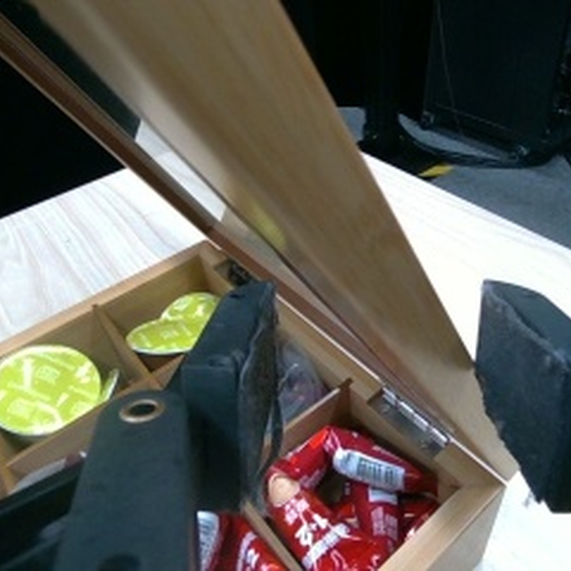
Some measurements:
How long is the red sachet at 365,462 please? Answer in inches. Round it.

I make the red sachet at 365,462 about 2in.

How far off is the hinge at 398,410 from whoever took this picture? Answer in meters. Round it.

Close to 0.23m.

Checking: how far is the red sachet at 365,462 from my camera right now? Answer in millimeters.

Approximately 221mm.

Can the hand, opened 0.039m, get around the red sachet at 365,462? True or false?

True

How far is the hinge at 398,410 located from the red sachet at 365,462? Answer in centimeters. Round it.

Estimated: 3cm.

